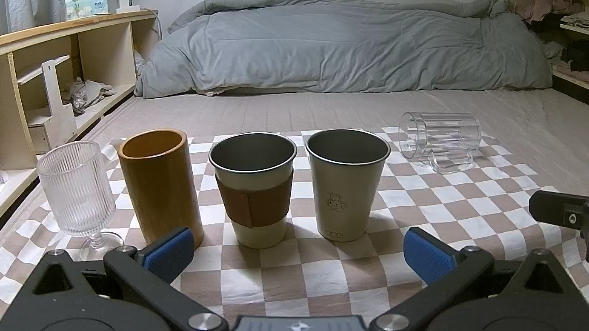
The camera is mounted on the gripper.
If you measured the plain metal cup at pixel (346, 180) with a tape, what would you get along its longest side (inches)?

5 inches

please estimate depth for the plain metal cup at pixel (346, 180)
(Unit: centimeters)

29 centimeters

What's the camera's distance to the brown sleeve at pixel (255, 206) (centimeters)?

29 centimeters

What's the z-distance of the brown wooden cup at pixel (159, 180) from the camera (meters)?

0.27 meters

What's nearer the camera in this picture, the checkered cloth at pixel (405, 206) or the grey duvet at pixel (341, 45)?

The checkered cloth

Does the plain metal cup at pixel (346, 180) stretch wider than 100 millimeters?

Nope

